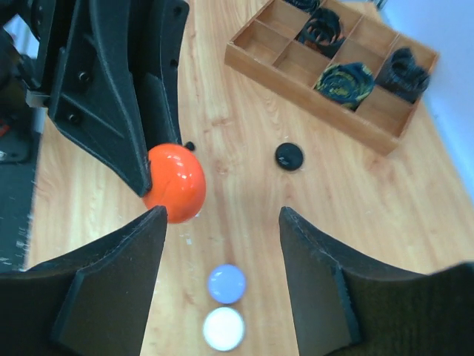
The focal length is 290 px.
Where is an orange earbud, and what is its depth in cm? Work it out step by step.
Location: (178, 179)
Edge pixels: (170, 222), (180, 146)
Size in the image = √((180 - 170)² + (222 - 146)²) = 77 px
Actual size ≈ 4.6 cm
Depth = focal length · actual size / size in the image = 290 · 4.6 / 77 = 17.3 cm
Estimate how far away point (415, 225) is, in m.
0.467
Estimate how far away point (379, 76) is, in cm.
52.0
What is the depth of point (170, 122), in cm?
18.8
